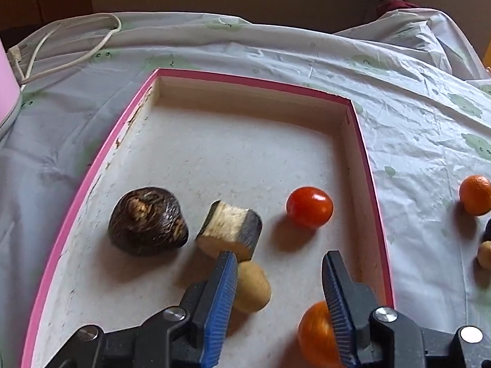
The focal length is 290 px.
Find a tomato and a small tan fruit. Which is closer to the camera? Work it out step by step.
Tomato: at (310, 208), depth ≈ 18.3 cm
Small tan fruit: at (255, 292), depth ≈ 14.2 cm
Depths: 14.2 < 18.3
Answer: small tan fruit
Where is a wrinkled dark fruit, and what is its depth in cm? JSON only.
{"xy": [148, 225], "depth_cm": 14.9}
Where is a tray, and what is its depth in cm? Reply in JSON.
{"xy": [204, 136], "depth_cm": 23.5}
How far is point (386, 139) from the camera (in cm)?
28.2
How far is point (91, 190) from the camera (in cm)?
16.0
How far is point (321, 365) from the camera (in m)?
0.122
